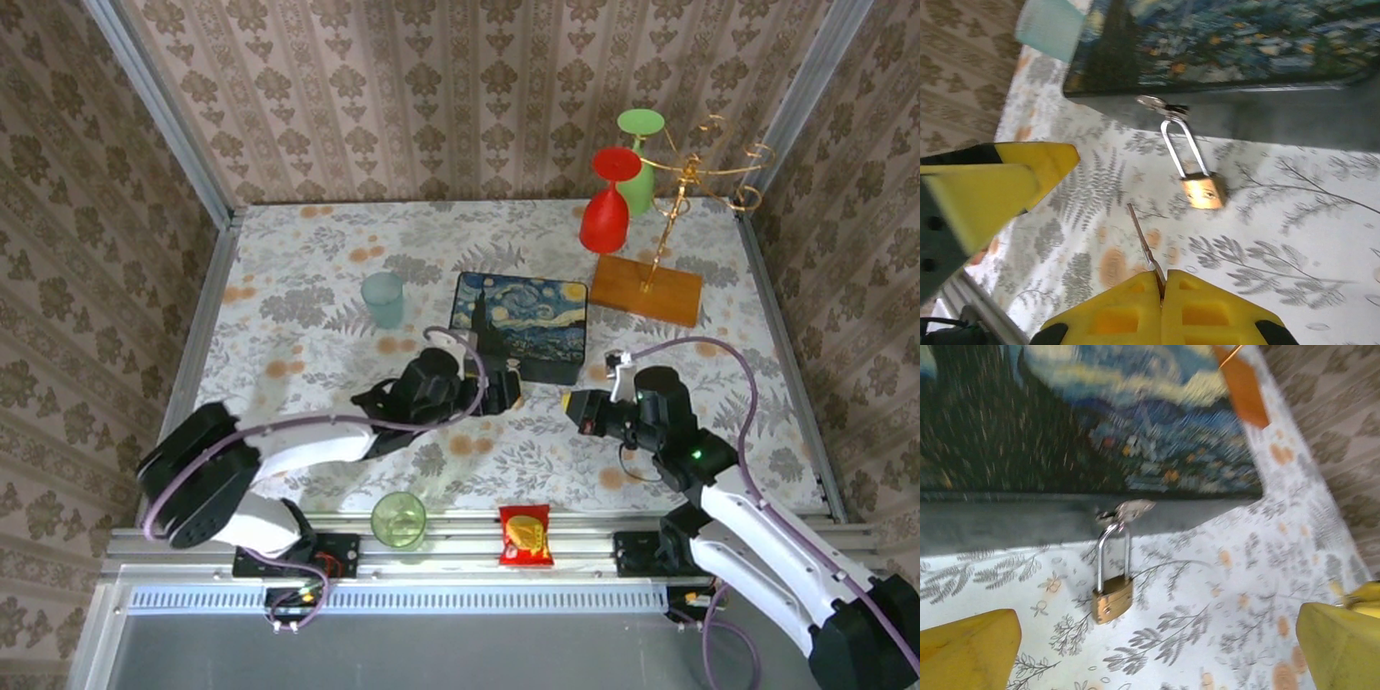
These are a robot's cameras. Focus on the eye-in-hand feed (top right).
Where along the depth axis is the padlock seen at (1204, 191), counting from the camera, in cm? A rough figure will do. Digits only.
21
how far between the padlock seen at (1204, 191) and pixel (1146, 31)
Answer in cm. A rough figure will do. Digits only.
11
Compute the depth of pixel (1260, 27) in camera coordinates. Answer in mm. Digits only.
133
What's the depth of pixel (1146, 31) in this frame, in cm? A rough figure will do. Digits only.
20
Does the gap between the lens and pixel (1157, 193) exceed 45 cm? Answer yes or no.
No
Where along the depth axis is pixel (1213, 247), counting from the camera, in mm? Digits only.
219
